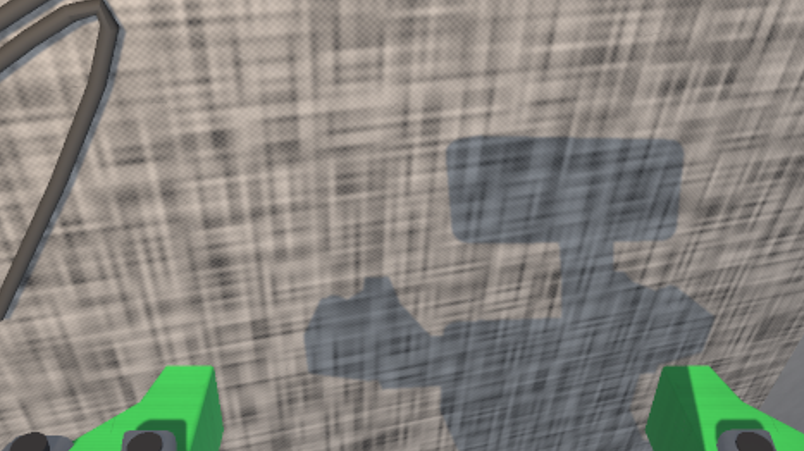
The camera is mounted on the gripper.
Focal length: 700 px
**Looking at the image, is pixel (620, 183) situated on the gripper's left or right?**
Right

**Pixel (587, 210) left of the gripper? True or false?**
False

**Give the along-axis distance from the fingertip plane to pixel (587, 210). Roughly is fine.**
Roughly 17 cm

